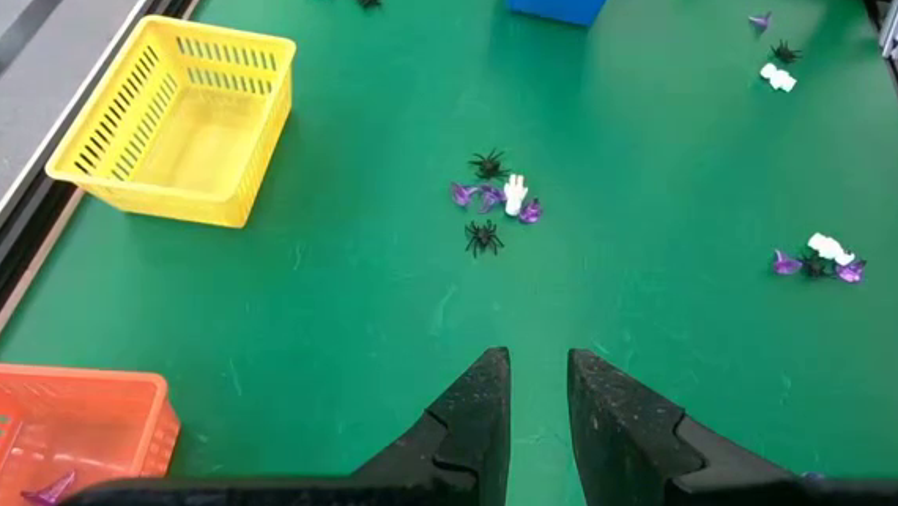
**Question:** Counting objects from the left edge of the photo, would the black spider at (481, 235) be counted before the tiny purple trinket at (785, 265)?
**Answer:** Yes.

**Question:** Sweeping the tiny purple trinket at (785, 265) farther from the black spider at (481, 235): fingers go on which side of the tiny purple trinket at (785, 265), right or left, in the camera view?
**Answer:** Left.

